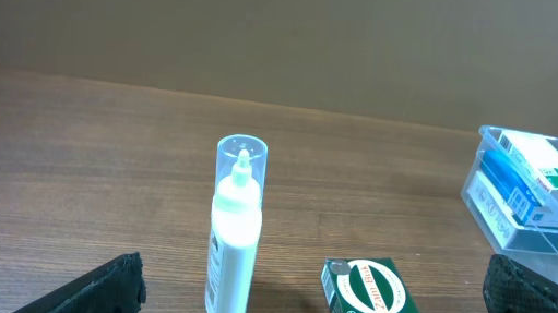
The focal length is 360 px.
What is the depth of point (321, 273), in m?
0.32
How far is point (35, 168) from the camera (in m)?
0.36
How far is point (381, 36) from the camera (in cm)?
57.6
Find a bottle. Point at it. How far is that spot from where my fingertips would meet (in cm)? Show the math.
Where the fingertips would meet: pixel (313, 272), depth ≈ 9.5 cm
Bottle: pixel (241, 158), depth ≈ 19.4 cm
Forward = object depth − fingertip depth = 19.4 − 9.5 = 9.9 cm
Right of the fingertips ≈ -4.0 cm
Down from the fingertips ≈ -2.7 cm
Distance = √(forward² + right² + down²) = √(9.9² + (-4.0)² + (-2.7)²) = 11.0 cm
